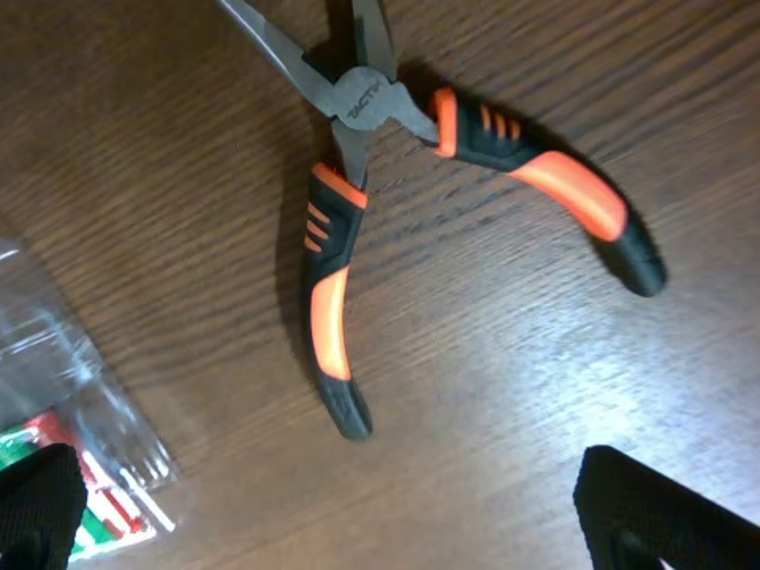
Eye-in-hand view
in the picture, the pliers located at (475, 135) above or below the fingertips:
above
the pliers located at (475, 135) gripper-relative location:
right: 39 millimeters, up: 50 millimeters, forward: 68 millimeters
